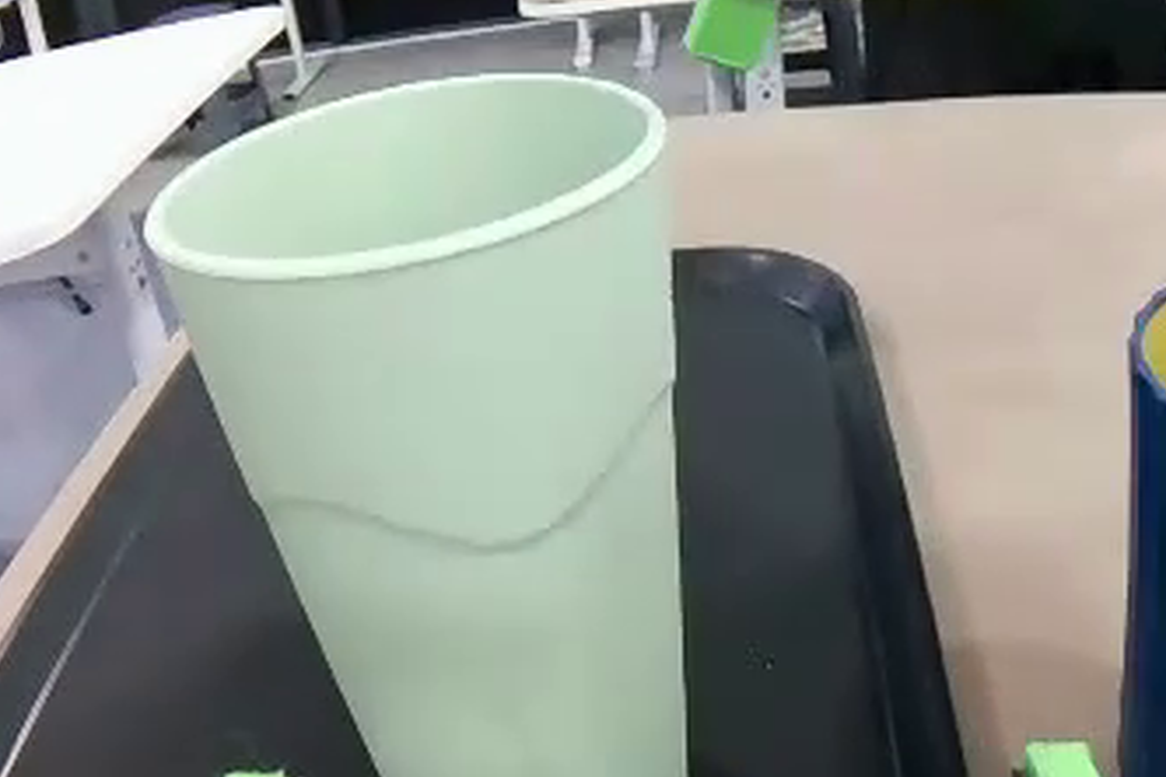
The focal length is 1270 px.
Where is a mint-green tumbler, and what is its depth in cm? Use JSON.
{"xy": [418, 274], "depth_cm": 16.6}
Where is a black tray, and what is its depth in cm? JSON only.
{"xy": [159, 670], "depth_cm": 34.1}
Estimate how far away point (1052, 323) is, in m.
0.460
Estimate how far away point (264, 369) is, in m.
0.177
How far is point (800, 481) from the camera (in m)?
0.385
